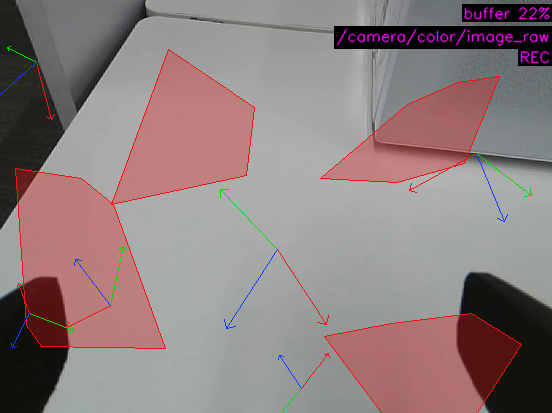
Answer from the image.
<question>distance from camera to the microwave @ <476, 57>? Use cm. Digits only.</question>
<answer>51.6</answer>
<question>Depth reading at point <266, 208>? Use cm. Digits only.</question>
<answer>54.7</answer>
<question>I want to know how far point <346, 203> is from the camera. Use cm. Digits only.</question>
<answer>55.4</answer>
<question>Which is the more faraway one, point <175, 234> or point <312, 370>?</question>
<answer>point <175, 234></answer>
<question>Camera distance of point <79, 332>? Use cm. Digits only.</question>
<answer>45.0</answer>
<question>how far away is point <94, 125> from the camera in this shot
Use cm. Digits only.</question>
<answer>62.7</answer>
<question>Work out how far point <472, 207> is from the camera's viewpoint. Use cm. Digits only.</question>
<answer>55.4</answer>
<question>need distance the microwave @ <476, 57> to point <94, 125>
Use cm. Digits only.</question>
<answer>37.7</answer>
